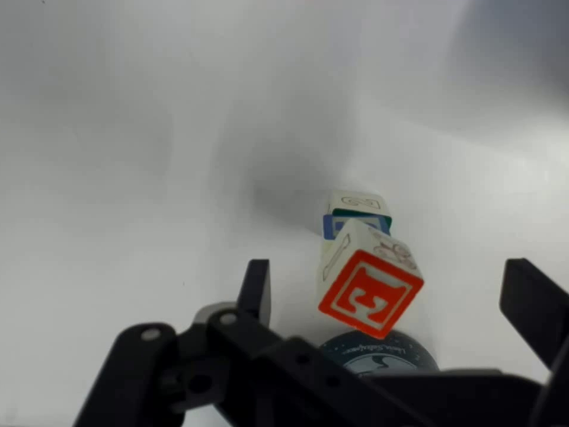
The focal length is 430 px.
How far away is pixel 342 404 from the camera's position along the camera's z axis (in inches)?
3.03

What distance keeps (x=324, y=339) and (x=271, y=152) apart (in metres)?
0.13

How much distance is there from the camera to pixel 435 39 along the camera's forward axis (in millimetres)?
209

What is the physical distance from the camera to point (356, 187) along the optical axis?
239 mm

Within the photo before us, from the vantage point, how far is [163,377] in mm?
103

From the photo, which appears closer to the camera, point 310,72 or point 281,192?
point 310,72

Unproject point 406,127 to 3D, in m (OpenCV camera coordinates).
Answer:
(0.064, -0.045, 0.225)

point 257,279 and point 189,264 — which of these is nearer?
point 257,279

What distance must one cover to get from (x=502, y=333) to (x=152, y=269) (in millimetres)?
223

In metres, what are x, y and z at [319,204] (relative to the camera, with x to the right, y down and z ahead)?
(0.020, -0.005, 0.244)

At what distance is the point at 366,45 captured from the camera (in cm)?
21.1

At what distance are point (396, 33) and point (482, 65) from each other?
1.84 inches

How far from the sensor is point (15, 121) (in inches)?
9.22

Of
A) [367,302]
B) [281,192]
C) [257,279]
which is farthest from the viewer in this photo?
[281,192]

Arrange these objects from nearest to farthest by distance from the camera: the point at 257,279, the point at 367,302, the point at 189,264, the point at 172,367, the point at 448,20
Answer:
the point at 172,367
the point at 257,279
the point at 367,302
the point at 448,20
the point at 189,264

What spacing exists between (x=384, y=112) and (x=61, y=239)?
196 millimetres

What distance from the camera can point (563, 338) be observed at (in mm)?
121

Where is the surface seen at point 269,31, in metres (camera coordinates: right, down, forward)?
(-0.007, -0.088, 0.211)

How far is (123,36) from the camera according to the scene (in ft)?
0.71

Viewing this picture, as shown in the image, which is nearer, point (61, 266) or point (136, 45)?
point (136, 45)

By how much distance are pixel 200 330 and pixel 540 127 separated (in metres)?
0.20

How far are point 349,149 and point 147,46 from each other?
0.11 meters

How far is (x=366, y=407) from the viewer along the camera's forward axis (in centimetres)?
7.5
